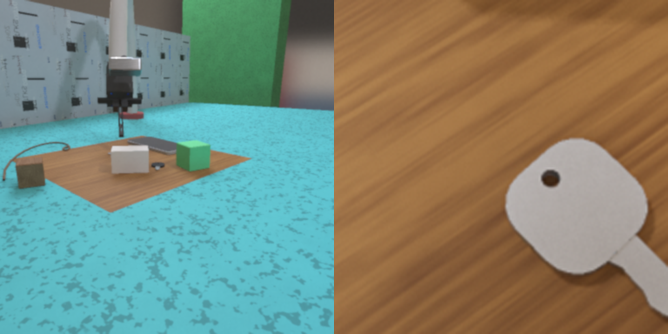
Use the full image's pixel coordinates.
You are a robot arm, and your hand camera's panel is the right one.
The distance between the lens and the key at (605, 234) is 15.6 cm.
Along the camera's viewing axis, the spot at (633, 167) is 16.4 cm out.
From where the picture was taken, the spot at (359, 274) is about 15.8 cm away.
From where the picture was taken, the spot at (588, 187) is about 15.9 cm away.
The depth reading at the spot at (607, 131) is 16.7 cm.
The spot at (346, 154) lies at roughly 16.7 cm from the camera.
